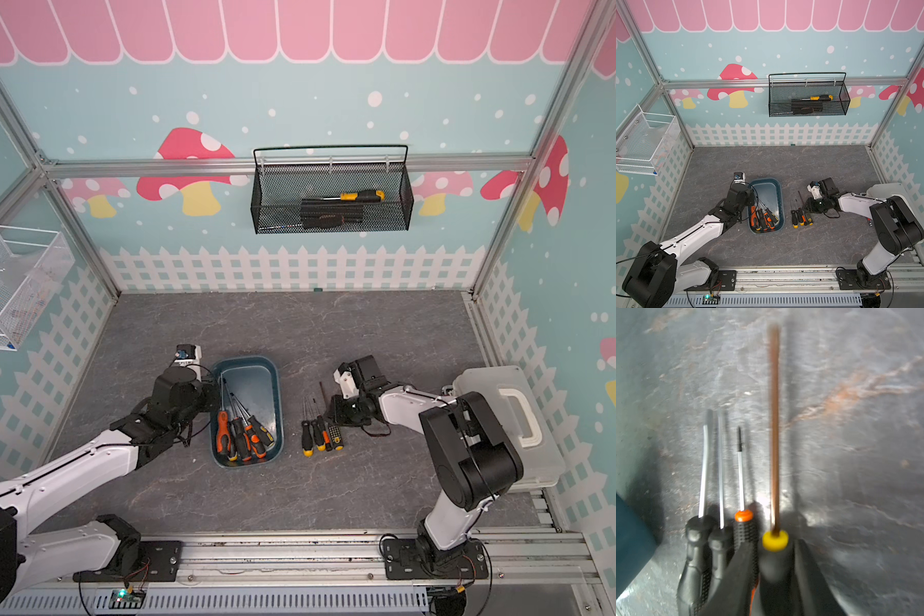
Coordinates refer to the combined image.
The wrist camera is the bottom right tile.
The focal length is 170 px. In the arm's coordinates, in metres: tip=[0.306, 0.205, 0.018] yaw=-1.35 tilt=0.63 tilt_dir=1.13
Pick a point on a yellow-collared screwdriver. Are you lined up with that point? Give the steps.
Yellow-collared screwdriver: pixel (774, 540)
Where the gripper would land, going straight down: (773, 555)
Error right in the picture ~ 0.006 m
Error up in the picture ~ 0.014 m
Picture right, in the arm's axes = (cos(yaw), sin(yaw)) = (cos(-1.35), sin(-1.35)) = (0.219, -0.976)
Picture up, in the arm's axes = (-sin(yaw), cos(yaw)) = (0.976, 0.219)
Move = error right * picture right + error up * picture up = 0.006 * (0.219, -0.976) + 0.014 * (0.976, 0.219) = (0.015, -0.003) m
Goal = tip + move = (0.306, 0.205) + (0.015, -0.003) = (0.321, 0.202) m
Length of the move = sqrt(0.015**2 + (-0.003)**2) = 0.015 m
Lined up (within 0.02 m)? 0.015 < 0.02, so yes
